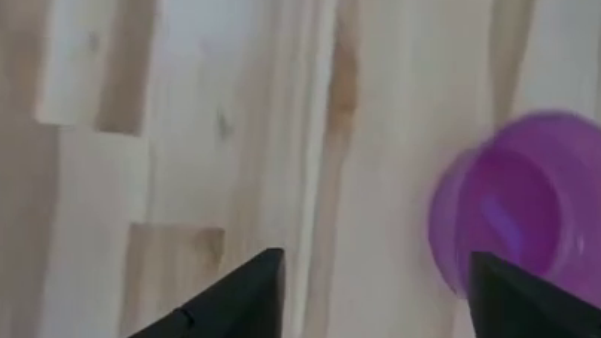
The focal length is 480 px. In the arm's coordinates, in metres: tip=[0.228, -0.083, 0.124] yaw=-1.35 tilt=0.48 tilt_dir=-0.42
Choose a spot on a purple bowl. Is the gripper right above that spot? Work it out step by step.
Purple bowl: pixel (537, 195)
Going straight down, the gripper lands at: (278, 237)
Offset right in the picture ≈ 0.158 m
Offset up in the picture ≈ 0.022 m
Picture right, in the arm's axes = (cos(yaw), sin(yaw)) = (cos(-1.35), sin(-1.35)) = (0.219, -0.976)
Picture up, in the arm's axes = (-sin(yaw), cos(yaw)) = (0.976, 0.219)
Move = offset right × picture right + offset up × picture up = 0.158 × (0.219, -0.976) + 0.022 × (0.976, 0.219) = (0.056, -0.149) m
New position = tip + move = (0.228, -0.083) + (0.056, -0.149) = (0.284, -0.232) m
Length of the move = √(0.056² + (-0.149)²) = 0.159 m
Lined up (within 0.02 m)? 0.159 ≥ 0.02, so no
